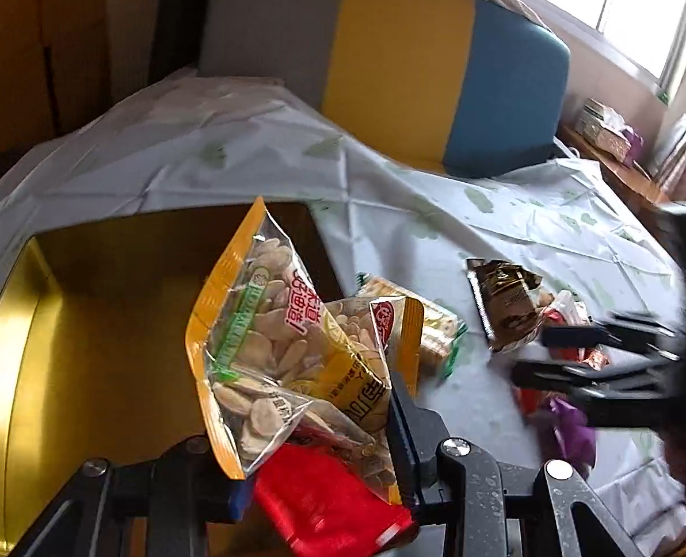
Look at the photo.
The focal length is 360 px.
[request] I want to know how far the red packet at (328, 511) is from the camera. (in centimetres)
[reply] 14.4 centimetres.
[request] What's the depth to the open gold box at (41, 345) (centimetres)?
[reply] 21.0 centimetres from the camera.
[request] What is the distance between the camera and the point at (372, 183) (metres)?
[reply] The depth is 0.429 metres.
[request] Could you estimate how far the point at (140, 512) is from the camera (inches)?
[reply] It's roughly 2.3 inches from the lens.
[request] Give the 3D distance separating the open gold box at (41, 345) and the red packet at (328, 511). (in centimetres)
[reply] I'd say 25.9 centimetres.
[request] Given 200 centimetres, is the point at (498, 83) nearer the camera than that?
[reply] Yes
